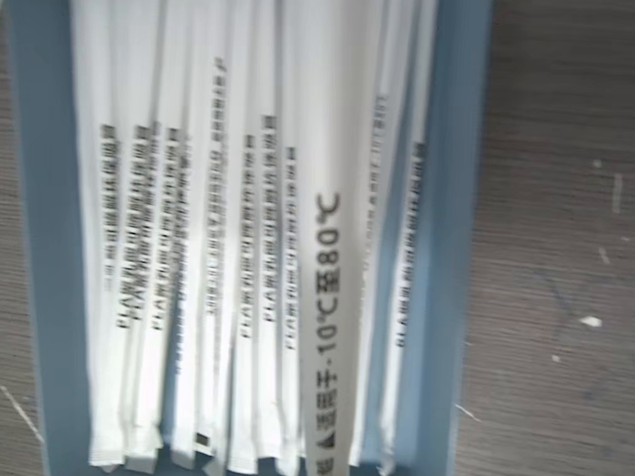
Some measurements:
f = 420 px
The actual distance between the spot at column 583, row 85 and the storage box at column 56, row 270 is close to 246 millimeters.
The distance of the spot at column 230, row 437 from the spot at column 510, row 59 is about 214 millimeters.
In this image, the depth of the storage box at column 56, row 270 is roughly 195 millimeters.
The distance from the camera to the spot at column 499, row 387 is 201 millimeters.
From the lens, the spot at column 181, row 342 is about 210 millimeters away.
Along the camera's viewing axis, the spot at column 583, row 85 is 187 millimeters out.
